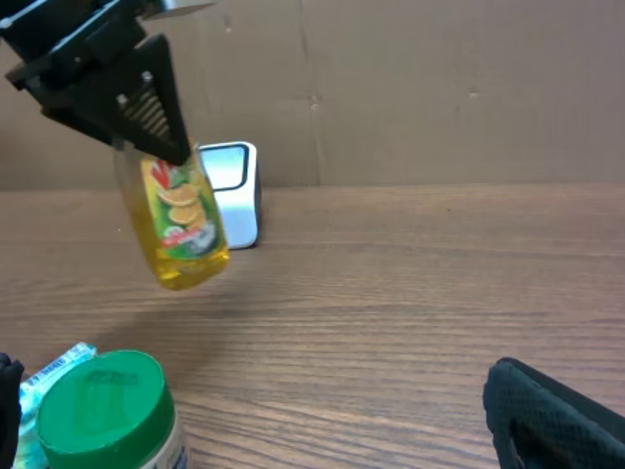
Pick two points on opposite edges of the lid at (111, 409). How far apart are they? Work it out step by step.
Physical size ≈ 6.7 cm
Edges: (40, 409), (173, 409)
Apparent size = 173 − 40 = 133 px
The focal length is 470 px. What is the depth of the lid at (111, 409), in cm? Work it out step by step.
Distance from the camera = focal length × physical size ÷ apparent size = 470 × 6.7 ÷ 133 = 23.7 cm
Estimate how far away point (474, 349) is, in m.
0.34
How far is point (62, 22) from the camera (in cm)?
24.6
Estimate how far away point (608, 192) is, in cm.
51.8
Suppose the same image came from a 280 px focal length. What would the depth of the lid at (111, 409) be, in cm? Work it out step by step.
Distance from the camera = focal length × physical size ÷ apparent size = 280 × 6.7 ÷ 133 = 14.1 cm
